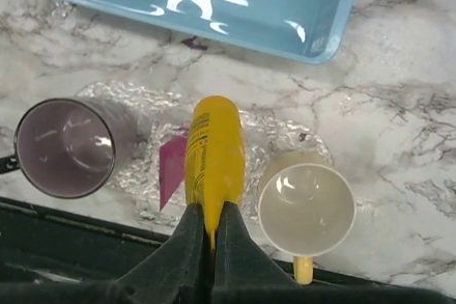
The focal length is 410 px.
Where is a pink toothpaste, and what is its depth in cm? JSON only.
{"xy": [172, 167], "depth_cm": 29.2}
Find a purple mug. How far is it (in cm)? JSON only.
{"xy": [64, 148], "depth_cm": 42.3}
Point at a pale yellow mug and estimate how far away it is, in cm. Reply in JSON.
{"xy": [306, 209], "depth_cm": 42.4}
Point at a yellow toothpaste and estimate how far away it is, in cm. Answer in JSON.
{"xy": [215, 152], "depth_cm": 18.1}
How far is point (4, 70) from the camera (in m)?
0.43
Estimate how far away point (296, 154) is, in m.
0.37
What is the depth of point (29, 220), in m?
0.46
